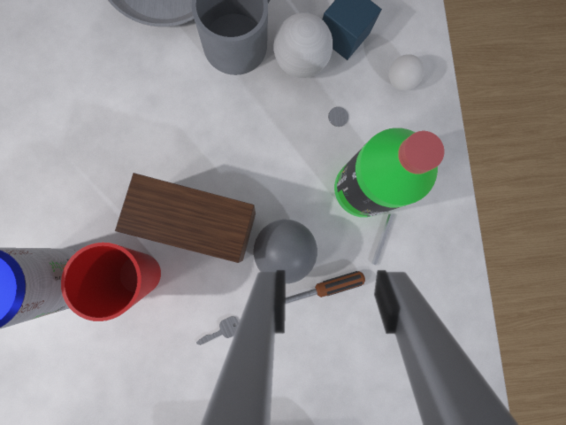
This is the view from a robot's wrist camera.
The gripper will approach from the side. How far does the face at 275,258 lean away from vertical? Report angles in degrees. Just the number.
66
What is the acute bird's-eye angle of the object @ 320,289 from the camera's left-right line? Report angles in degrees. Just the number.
16
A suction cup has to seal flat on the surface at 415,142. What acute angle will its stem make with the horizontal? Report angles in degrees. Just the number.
90
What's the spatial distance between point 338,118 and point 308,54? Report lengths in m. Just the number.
0.085
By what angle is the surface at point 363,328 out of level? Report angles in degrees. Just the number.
0
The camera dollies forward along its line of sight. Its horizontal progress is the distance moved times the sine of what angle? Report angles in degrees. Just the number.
7
